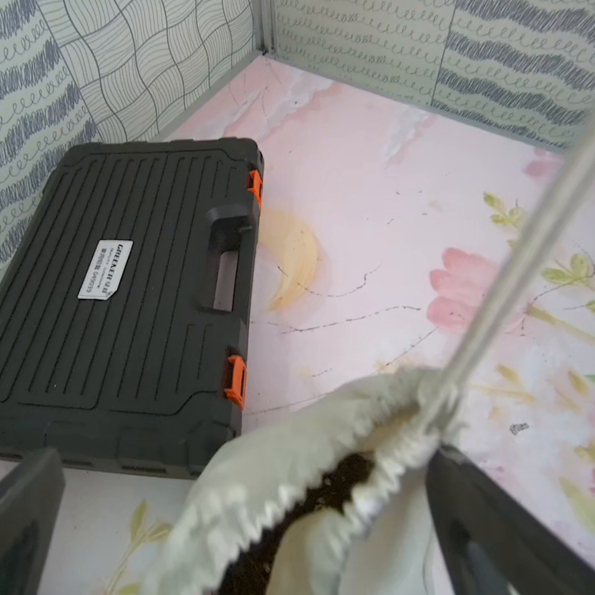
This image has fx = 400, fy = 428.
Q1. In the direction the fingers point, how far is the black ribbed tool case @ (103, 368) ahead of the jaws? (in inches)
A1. Estimated 8.4 in.

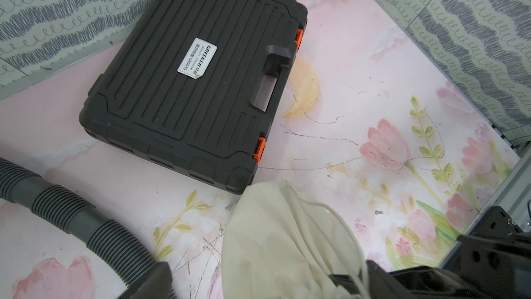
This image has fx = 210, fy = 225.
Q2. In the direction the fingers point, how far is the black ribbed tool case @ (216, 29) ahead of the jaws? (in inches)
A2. Estimated 14.2 in.

